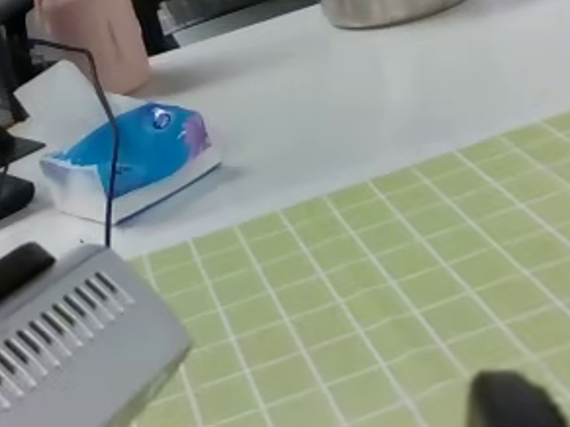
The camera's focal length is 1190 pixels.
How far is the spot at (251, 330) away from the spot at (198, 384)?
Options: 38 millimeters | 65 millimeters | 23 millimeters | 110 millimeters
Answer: 65 millimeters
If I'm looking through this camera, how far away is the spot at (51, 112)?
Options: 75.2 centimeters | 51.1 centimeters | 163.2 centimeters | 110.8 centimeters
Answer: 110.8 centimeters
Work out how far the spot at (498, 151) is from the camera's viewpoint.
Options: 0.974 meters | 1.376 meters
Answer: 0.974 meters
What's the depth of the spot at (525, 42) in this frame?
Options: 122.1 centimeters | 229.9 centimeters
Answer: 122.1 centimeters
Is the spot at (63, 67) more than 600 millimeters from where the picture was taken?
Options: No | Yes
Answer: Yes
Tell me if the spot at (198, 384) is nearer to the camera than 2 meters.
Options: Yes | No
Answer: Yes
